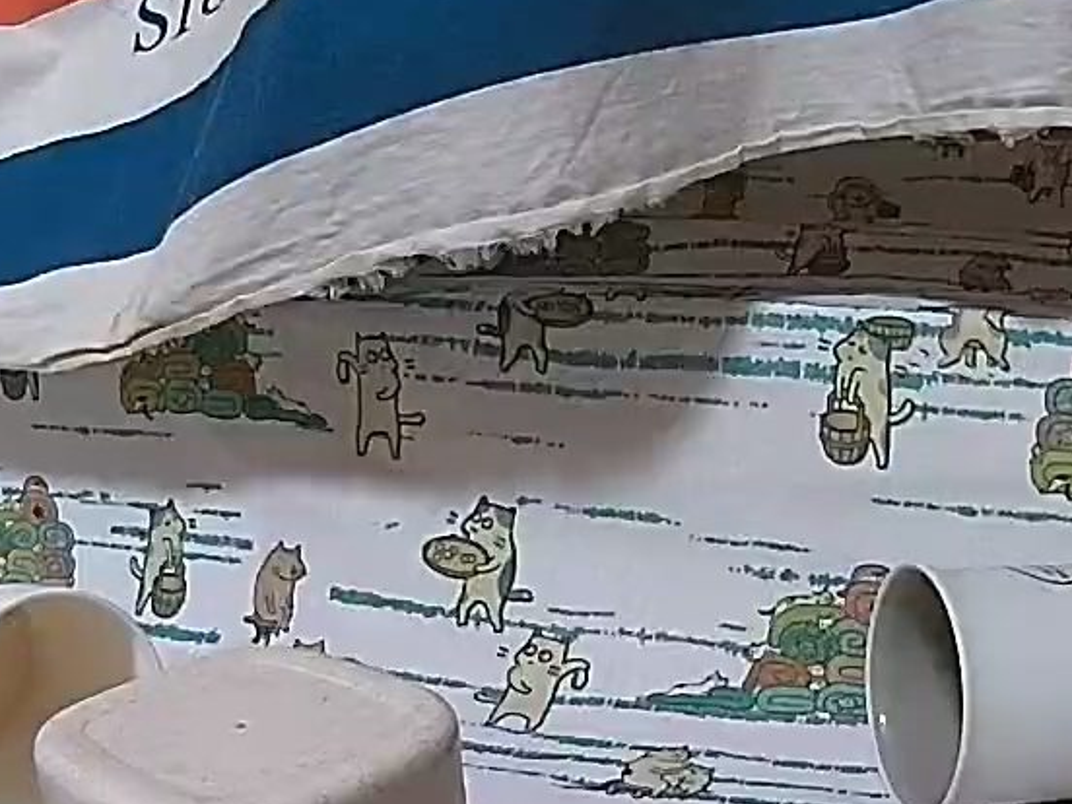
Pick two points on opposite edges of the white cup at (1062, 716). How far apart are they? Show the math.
Physical span ≈ 7.2 cm
Edge pixels: (1060, 565), (1064, 798)
Span in the image = √((1064 - 1060)² + (798 - 565)²) = 233 px
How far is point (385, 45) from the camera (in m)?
0.34
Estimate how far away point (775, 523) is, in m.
0.45
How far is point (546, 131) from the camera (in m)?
0.34
